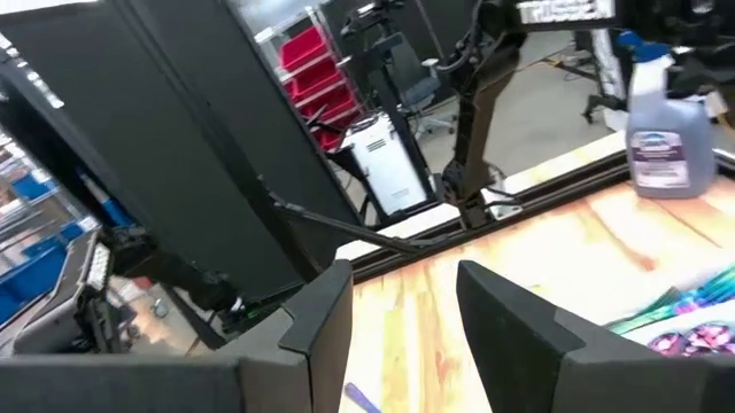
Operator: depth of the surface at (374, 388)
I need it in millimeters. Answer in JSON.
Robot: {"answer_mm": 546}
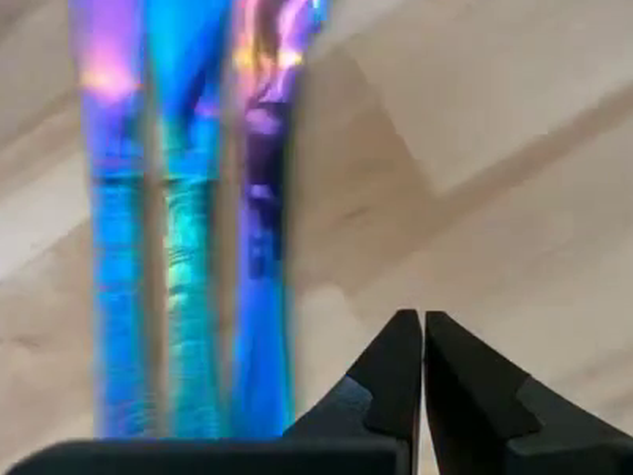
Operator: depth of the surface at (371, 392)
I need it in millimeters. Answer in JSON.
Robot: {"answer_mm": 69}
